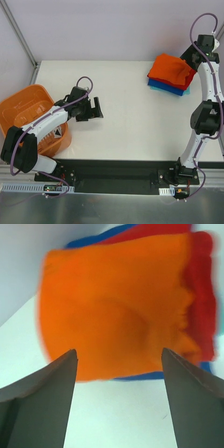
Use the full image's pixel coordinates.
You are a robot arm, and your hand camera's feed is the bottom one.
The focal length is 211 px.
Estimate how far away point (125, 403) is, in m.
0.397
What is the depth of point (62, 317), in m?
0.283
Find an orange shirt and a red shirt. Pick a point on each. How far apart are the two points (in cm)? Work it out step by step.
Orange shirt: at (109, 304), depth ≈ 26.8 cm
Red shirt: at (204, 304), depth ≈ 24.8 cm
Difference in the image plane ≈ 11.3 cm
Depth difference = 26.8 − 24.8 = 2.0 cm
Total distance = √(difference in the image plane² + depth difference²) = √(11.3² + 2.0²) = 11.5 cm
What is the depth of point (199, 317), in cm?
25.3
